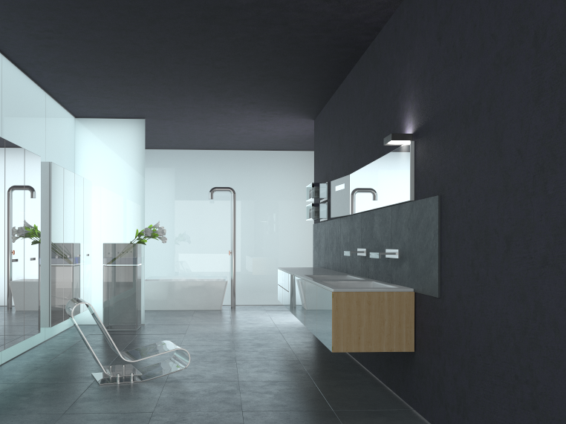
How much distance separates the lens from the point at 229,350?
9009 mm

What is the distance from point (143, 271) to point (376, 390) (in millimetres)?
6427

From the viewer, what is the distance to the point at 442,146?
17.1 ft

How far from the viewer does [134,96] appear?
33.8 ft

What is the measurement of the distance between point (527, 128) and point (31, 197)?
5.95 meters

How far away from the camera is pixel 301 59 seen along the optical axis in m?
8.35

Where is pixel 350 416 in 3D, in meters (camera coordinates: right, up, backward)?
(0.58, -1.75, -5.57)

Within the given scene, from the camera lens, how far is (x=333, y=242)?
9968 millimetres

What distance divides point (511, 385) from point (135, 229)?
9.05 metres

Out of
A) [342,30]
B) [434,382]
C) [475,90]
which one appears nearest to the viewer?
[475,90]

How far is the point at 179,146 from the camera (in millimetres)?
15562

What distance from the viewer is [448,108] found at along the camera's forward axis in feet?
16.7

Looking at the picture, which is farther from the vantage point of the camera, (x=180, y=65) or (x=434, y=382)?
(x=180, y=65)

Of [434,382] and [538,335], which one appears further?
[434,382]

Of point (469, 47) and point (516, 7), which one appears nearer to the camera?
point (516, 7)

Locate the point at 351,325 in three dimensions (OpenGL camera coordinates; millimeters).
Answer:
(602, -997, -5754)

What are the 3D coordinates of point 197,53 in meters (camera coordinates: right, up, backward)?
(-1.03, 1.92, -8.04)

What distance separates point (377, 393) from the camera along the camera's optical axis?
6448mm

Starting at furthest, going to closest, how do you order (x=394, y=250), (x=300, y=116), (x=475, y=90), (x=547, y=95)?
(x=300, y=116), (x=394, y=250), (x=475, y=90), (x=547, y=95)

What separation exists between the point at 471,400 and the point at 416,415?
1.24 metres

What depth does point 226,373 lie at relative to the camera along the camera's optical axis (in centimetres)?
739

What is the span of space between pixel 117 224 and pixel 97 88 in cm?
297

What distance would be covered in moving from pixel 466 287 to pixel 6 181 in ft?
15.9
